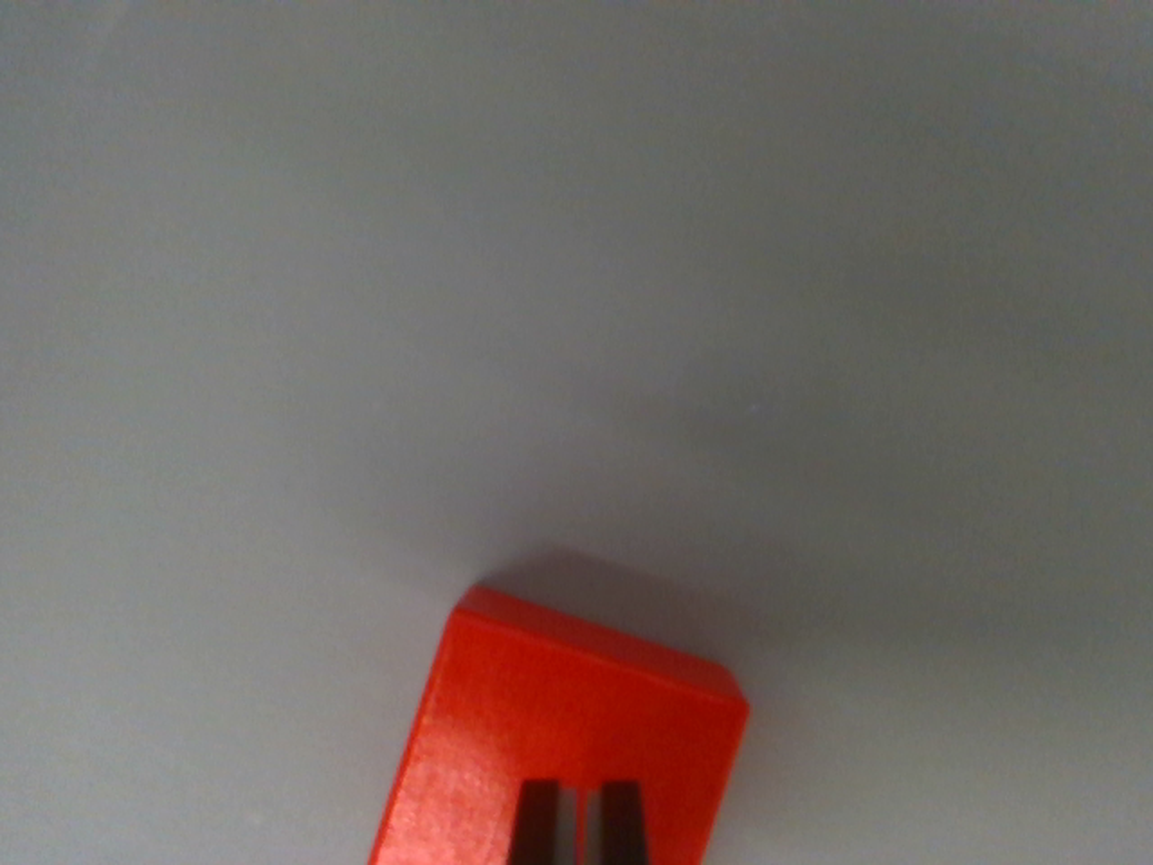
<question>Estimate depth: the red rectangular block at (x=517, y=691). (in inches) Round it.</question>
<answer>Estimated at 6 inches.</answer>
